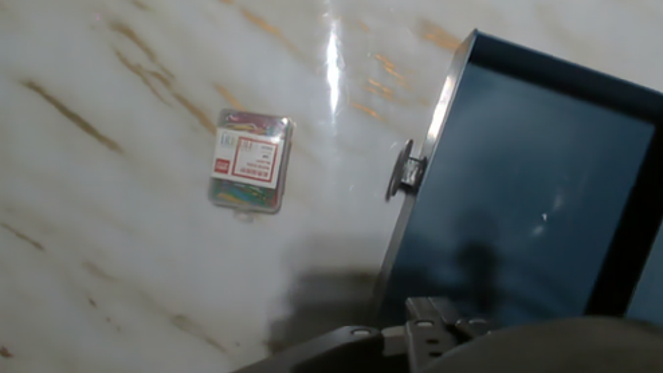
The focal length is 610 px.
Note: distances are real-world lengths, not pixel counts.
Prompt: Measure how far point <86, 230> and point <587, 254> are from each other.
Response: Around 37.2 centimetres.

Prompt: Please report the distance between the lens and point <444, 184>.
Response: Around 45.2 centimetres.

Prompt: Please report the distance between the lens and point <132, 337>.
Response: Around 45.3 centimetres.

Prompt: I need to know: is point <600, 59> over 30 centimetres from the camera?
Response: Yes.

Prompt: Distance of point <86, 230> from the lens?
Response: Around 44.9 centimetres.

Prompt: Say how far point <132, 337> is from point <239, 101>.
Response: Around 19.2 centimetres.

